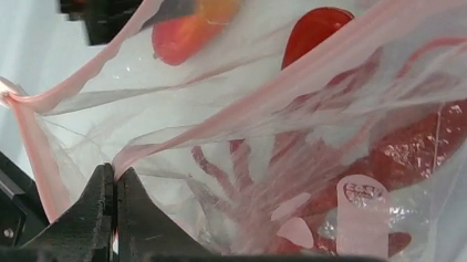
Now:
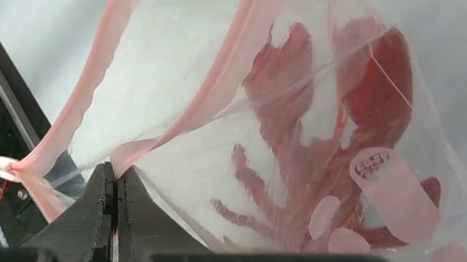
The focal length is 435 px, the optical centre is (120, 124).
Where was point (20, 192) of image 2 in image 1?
[8, 233]
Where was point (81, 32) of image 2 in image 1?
[12, 75]
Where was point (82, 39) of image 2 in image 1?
[14, 80]
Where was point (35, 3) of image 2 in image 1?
out of view
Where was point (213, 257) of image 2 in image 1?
on the gripper
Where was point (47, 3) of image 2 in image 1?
out of view
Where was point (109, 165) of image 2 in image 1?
on the gripper
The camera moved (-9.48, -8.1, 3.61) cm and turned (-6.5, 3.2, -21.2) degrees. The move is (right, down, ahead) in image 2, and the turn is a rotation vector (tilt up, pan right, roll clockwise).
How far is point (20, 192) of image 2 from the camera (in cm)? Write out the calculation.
In image 1: (8, 233)
Lens distortion: small
Corrected for the turn = (8, 233) rotated by (6.5, -3.2, 21.2) degrees = (-39, 132)
Shift in y = 132 - 192 = -60 px
Pixels from centre = 132 - 124 = 8 px
Depth = (focal length * move down - pixels from centre * move ahead) / shift = (435 * (-8.1) - 8 * 3.61) / (-60) = (-3523.5 - 28.88) / (-60) = -3552.38 / (-60) = 59.2 cm
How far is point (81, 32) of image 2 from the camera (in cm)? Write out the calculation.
In image 1: (12, 75)
Lens distortion: small
Corrected for the turn = (12, 75) rotated by (6.5, -3.2, 21.2) degrees = (19, -18)
Shift in x = 19 - 81 = -62 px
Pixels from centre = 19 - 120 = -101 px
Depth = (focal length * move right - pixels from centre * move ahead) / shift = (435 * (-9.48) - (-101) * 3.61) / (-62) = (-4123.8 - (-364.61)) / (-62) = -3759.19 / (-62) = 60.6 cm
